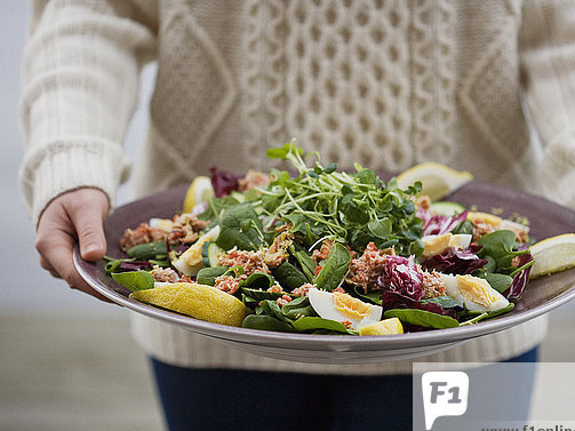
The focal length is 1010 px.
Depth comparison of the surface at (53,185) and the lemon wedge at (196,302): the farther is the surface at (53,185).
Depth comparison of the surface at (313,176) and the surface at (574,29): the farther is the surface at (574,29).
Depth comparison of the surface at (489,370) and the sliced boiled egg at (343,308): the farther is the surface at (489,370).
